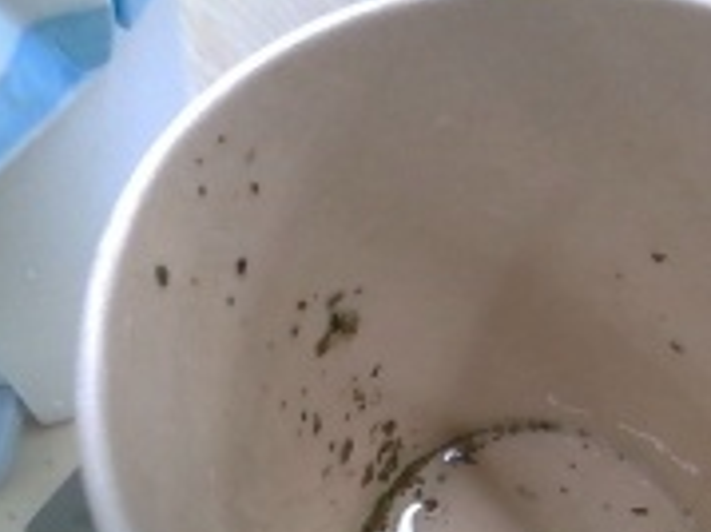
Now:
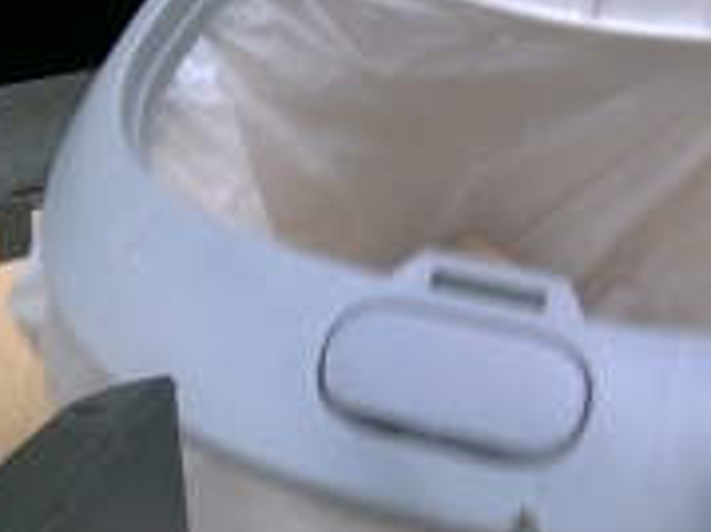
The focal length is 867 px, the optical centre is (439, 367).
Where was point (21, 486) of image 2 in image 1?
on the gripper
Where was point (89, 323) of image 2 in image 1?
out of view
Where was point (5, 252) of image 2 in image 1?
out of view
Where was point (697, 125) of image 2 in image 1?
out of view
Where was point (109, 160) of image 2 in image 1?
out of view
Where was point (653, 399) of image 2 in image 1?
out of view
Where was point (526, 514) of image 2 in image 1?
out of view
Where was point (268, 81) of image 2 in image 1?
out of view
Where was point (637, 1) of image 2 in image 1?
out of view
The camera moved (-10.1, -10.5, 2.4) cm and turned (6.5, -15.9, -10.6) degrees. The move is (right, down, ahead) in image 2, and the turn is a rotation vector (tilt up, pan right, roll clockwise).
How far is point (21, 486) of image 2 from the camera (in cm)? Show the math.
In image 1: it moves with the camera, so can't triangulate
Depth by eye ≈ 7.3 cm
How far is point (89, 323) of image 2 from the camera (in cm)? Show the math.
In image 1: out of view, so can't triangulate
Depth by eye ≈ 14.3 cm
